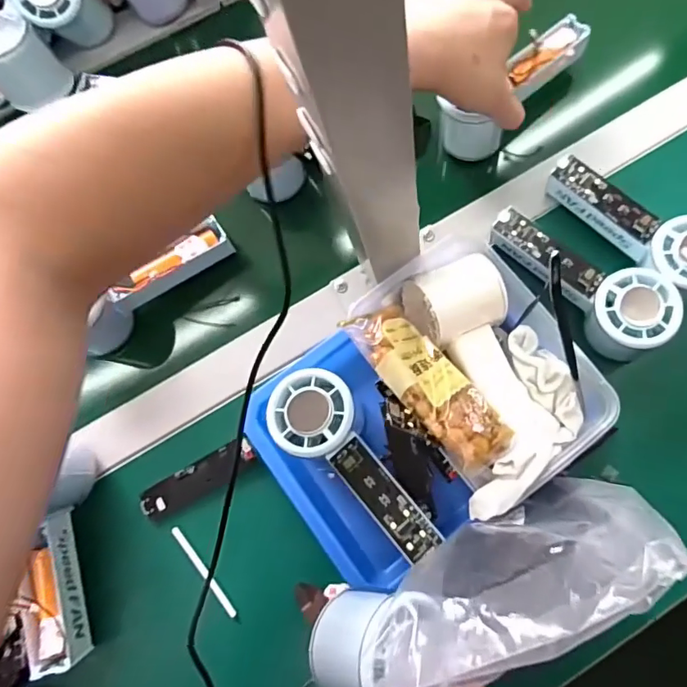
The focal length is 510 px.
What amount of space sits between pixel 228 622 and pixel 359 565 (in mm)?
105

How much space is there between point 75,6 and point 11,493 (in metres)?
0.438

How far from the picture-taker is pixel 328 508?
0.382 metres

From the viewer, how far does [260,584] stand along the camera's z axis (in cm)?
39.5

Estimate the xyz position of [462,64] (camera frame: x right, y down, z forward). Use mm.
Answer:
(79, -183, 313)

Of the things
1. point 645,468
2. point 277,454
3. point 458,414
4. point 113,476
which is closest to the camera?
point 458,414

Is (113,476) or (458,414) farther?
(113,476)

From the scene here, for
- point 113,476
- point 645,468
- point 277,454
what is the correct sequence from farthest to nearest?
point 645,468, point 113,476, point 277,454

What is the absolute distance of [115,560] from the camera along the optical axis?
0.403 metres

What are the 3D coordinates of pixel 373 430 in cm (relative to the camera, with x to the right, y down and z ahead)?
(2.7, 6.4, 39.0)

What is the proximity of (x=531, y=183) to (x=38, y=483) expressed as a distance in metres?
0.388

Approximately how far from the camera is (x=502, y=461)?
1.004ft

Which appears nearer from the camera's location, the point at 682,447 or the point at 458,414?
the point at 458,414

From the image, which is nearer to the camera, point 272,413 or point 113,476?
point 272,413

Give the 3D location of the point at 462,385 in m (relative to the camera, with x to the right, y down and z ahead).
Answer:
(0.080, 0.026, 0.324)

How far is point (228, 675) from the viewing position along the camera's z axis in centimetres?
38.1

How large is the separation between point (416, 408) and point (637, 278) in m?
0.182

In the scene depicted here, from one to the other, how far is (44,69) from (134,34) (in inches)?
3.75

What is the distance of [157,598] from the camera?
1.335 feet

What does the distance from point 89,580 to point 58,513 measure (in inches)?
2.07

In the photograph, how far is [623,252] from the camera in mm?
377

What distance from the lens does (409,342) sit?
1.110 feet

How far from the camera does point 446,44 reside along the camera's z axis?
311 millimetres
